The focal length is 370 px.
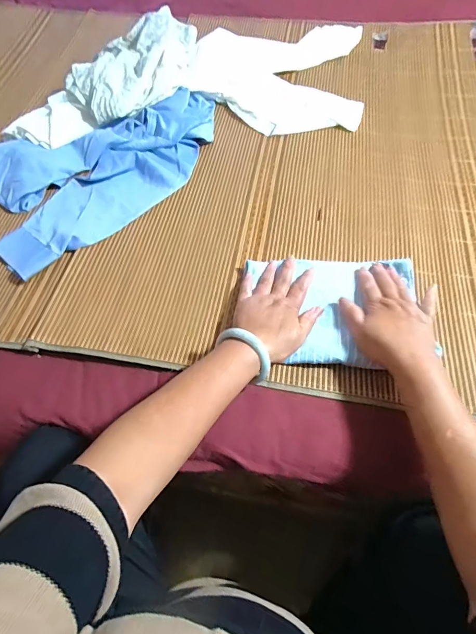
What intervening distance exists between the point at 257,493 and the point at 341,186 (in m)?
0.535

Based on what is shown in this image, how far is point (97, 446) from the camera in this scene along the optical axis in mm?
335

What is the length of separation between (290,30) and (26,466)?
42.52 inches

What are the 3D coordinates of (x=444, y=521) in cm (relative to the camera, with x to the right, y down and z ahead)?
(19.1, 18.9, 34.5)

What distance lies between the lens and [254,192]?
65.6 cm

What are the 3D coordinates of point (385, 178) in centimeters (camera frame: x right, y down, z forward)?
(26.5, -25.0, 67.5)

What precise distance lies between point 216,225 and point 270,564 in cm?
64.6

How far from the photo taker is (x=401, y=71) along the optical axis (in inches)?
33.27

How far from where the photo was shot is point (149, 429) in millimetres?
353

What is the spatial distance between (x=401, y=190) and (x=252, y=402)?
471 mm

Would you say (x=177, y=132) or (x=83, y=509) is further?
(x=177, y=132)

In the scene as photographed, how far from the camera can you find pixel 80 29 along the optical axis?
2.921 feet

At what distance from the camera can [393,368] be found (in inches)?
16.48

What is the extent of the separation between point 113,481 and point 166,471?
55 millimetres

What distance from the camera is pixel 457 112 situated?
2.532 feet

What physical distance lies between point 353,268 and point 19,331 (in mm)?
491

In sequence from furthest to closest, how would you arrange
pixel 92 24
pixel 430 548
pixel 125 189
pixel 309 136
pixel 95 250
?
1. pixel 92 24
2. pixel 309 136
3. pixel 125 189
4. pixel 95 250
5. pixel 430 548

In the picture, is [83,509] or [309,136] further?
[309,136]

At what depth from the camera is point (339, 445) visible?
1.456ft

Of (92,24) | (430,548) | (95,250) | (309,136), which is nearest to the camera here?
(430,548)

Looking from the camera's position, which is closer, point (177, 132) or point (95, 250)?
point (95, 250)

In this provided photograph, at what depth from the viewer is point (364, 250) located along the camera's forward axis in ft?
1.925

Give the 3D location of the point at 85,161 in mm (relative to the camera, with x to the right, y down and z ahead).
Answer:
(-281, -288, 679)
